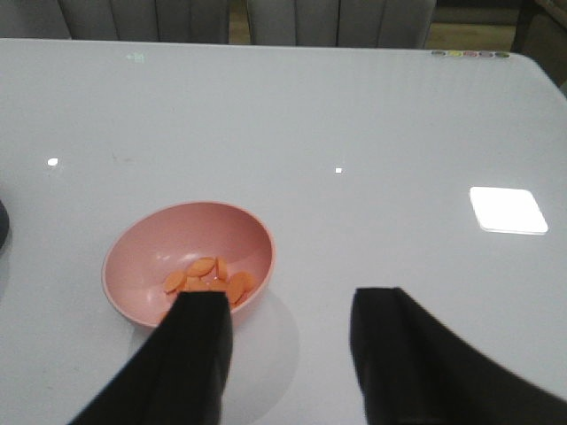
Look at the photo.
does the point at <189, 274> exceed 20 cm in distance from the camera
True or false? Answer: True
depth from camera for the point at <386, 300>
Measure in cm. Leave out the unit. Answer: 10.6
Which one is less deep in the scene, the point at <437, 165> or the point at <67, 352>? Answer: point at <67, 352>
